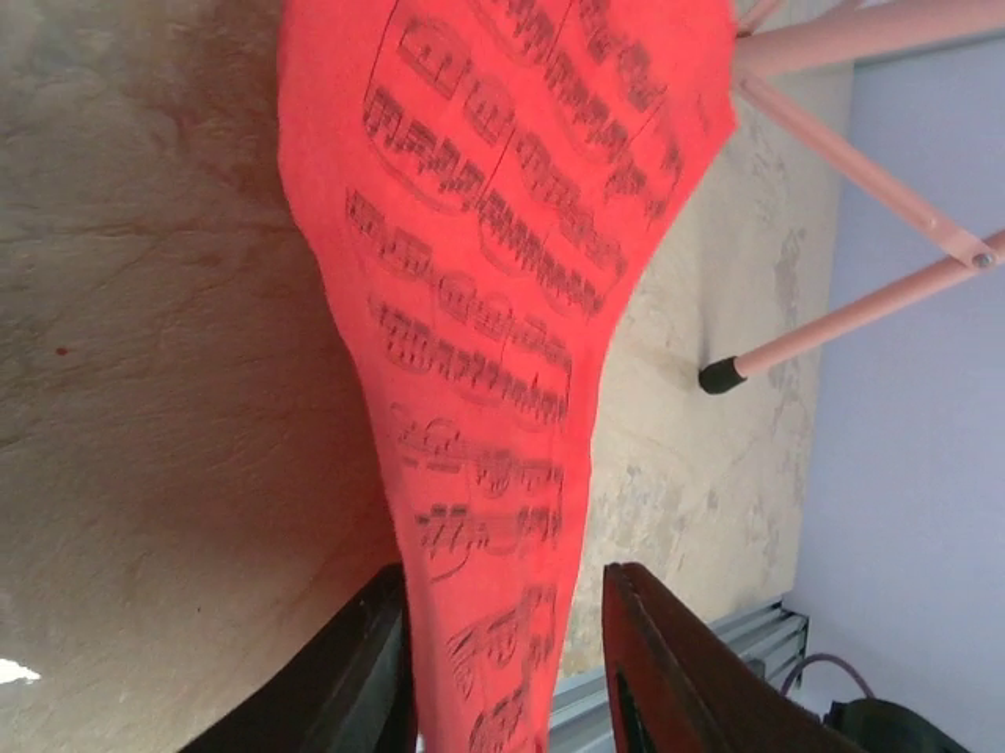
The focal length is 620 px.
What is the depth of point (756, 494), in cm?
51.6
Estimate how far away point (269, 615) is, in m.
0.153
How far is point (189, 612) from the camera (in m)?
0.136
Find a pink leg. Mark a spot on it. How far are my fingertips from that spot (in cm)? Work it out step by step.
Where the fingertips would meet: pixel (512, 595), depth ≈ 9.5 cm
Pink leg: pixel (947, 273), depth ≈ 27.9 cm
Ahead = object depth - fingertip depth = 27.9 - 9.5 = 18.4 cm
Right of the fingertips ≈ 20.2 cm
Down from the fingertips ≈ -8.2 cm
Distance = √(ahead² + right² + down²) = √(18.4² + 20.2² + (-8.2)²) = 28.5 cm
